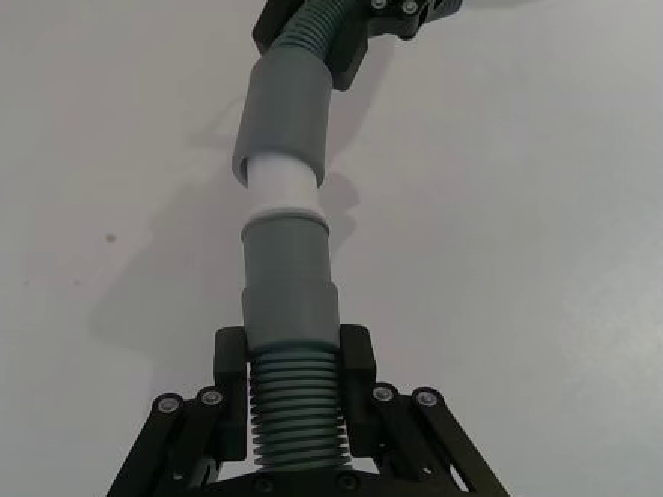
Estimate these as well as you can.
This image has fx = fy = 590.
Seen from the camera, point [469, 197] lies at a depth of 31.6 centimetres.
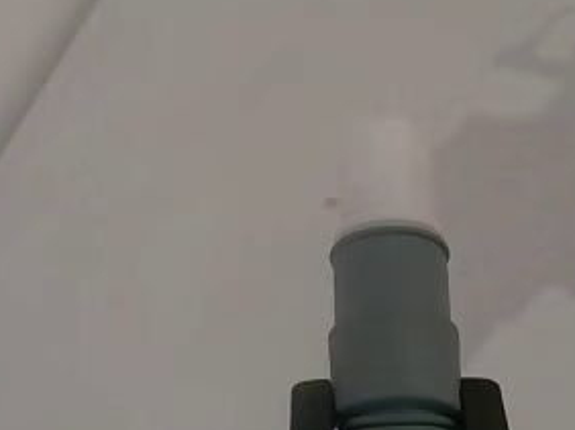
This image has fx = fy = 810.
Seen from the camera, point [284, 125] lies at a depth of 32.5 centimetres.
